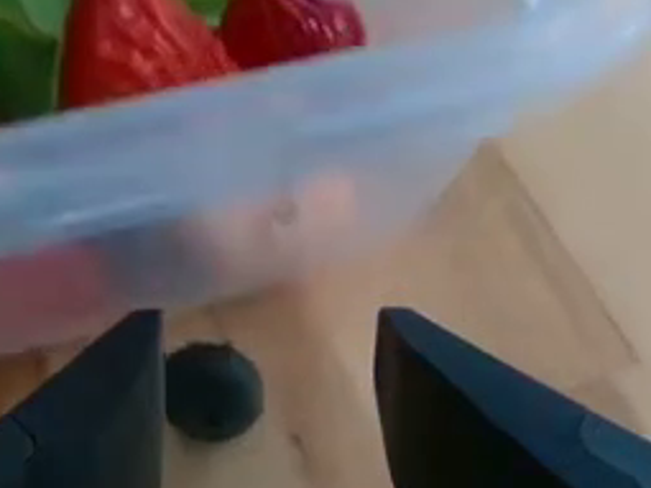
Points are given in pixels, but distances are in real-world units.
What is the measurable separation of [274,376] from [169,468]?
0.070 ft

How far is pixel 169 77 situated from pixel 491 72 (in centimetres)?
4.7

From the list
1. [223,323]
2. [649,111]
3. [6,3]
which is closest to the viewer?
[6,3]

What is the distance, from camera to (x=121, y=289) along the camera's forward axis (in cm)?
12.1

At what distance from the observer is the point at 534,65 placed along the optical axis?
0.083 m

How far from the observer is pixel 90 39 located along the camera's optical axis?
10.7 cm

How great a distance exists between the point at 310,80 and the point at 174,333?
2.53 inches

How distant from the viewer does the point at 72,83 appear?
0.109 metres

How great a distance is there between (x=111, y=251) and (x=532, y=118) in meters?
0.089

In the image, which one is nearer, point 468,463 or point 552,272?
point 468,463

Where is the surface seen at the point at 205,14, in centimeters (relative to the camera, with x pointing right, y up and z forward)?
(-2.1, 4.0, 14.2)

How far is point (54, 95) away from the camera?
0.373 ft

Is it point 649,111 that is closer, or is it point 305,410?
point 305,410

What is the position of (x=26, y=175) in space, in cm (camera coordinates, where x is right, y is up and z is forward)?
(-2.7, 0.6, 7.1)

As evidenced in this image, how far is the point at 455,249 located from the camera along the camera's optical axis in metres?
0.146

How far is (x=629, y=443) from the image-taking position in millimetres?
74

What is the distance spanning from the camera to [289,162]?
0.264 ft

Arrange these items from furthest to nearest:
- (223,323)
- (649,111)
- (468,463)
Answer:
(649,111), (223,323), (468,463)

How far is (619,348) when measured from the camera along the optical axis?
14.0 centimetres

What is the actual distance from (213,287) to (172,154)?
0.195 ft

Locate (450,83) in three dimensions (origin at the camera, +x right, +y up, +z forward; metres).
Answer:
(0.012, 0.016, 0.083)
